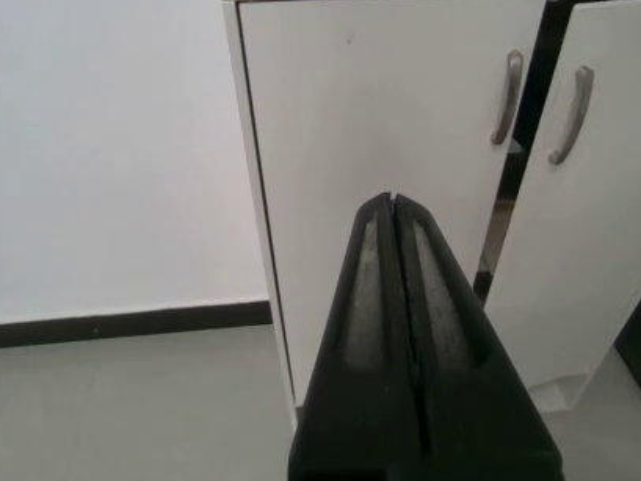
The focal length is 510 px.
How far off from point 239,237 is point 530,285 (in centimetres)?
48.2

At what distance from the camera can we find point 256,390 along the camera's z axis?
95.3 cm

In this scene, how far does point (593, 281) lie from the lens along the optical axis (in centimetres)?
63.9

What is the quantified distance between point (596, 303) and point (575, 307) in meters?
0.03

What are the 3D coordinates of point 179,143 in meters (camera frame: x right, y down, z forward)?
(-0.204, -0.141, 0.758)

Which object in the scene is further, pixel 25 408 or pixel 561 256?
pixel 25 408

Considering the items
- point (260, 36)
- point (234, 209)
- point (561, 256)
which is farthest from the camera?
point (234, 209)

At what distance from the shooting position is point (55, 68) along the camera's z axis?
675mm

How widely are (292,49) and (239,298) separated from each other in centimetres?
67.8

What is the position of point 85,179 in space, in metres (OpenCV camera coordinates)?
(-0.351, -0.092, 0.790)

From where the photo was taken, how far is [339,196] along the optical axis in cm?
49.3

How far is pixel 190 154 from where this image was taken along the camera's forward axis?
77.2cm

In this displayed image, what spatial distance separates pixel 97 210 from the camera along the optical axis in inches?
32.79

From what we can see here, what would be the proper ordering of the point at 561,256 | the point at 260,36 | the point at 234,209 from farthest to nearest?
the point at 234,209 > the point at 561,256 > the point at 260,36

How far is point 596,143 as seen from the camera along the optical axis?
0.49 metres

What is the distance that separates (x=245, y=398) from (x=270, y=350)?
103 millimetres

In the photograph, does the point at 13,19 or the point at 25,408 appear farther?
the point at 25,408

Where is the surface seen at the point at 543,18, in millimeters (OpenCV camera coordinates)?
(182, -182, 409)

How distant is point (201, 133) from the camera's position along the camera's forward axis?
750 millimetres

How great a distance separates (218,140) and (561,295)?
0.52 meters

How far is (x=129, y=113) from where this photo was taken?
72.1 cm

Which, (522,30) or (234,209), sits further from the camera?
(234,209)

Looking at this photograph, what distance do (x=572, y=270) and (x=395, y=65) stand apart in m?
0.37
